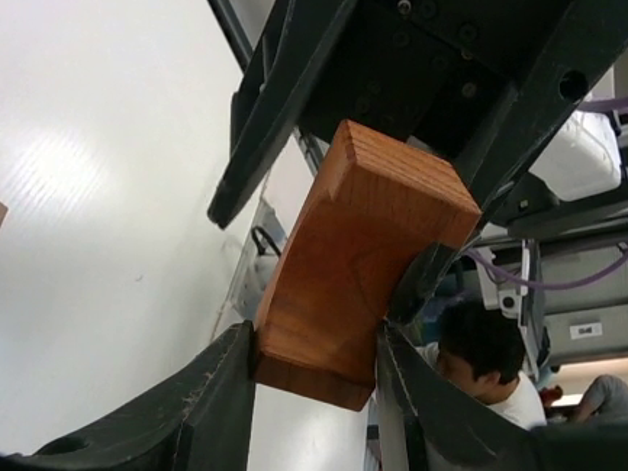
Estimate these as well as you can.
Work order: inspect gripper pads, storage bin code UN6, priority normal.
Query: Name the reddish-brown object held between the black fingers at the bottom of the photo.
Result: A wooden block
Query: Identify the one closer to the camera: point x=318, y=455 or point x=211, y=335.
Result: point x=211, y=335
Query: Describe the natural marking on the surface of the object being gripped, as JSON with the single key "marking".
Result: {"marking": "wood grain"}
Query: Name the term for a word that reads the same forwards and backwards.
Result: A palindrome
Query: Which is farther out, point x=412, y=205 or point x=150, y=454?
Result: point x=412, y=205
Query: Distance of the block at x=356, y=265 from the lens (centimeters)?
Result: approx. 13.8 centimeters
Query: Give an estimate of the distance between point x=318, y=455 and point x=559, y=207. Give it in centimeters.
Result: approx. 54.9 centimeters
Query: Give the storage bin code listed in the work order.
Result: The storage bin code is UN6.
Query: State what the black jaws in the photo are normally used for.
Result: Gripping and holding objects
